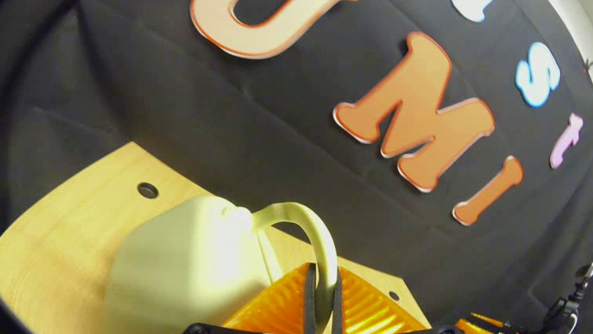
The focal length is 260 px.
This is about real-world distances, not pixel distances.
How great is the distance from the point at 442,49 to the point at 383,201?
497 millimetres

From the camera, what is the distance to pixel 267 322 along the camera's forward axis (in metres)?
0.08

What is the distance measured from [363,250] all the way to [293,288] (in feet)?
2.61

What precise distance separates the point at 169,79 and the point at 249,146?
0.30 m

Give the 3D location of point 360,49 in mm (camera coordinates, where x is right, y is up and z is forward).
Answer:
(135, 293, 483)

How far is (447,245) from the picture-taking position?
75.2 centimetres

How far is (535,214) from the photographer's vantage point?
65.2 cm

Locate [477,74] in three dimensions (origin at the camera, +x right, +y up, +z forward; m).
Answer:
(0.446, 0.262, 0.467)

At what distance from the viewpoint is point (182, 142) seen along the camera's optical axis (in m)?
0.66

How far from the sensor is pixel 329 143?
2.008 feet

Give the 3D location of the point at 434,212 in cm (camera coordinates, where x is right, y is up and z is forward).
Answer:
(42.9, -16.7, 69.4)

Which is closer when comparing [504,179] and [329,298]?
[329,298]

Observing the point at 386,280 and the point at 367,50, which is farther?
the point at 386,280

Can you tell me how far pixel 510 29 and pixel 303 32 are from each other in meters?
0.55

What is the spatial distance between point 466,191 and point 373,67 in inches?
20.16

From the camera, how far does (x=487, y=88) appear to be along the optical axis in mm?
482

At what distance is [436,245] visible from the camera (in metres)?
0.76

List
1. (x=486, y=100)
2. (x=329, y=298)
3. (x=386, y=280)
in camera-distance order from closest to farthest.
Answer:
(x=329, y=298) → (x=486, y=100) → (x=386, y=280)

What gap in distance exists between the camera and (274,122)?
59.6 cm

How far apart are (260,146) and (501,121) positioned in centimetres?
67.2

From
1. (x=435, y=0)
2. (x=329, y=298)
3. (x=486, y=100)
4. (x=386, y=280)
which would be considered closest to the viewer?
(x=329, y=298)

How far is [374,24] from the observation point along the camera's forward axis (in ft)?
1.47

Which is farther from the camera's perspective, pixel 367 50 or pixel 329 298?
pixel 367 50
